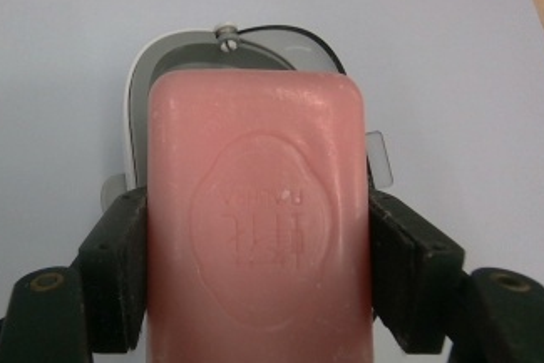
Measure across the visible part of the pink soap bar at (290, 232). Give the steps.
Real span ≈ 4.5 cm
Opposite edges: (149, 232), (367, 232)
Apparent span = 367 − 149 = 218 px
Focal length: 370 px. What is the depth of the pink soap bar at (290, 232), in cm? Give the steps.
Depth = focal length × real span ÷ apparent span = 370 × 4.5 ÷ 218 = 7.6 cm
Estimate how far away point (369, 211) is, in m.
0.08
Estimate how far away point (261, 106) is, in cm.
7.2
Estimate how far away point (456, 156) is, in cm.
20.9
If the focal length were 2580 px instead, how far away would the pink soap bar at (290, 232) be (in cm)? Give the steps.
Depth = focal length × real span ÷ apparent span = 2580 × 4.5 ÷ 218 = 53.3 cm
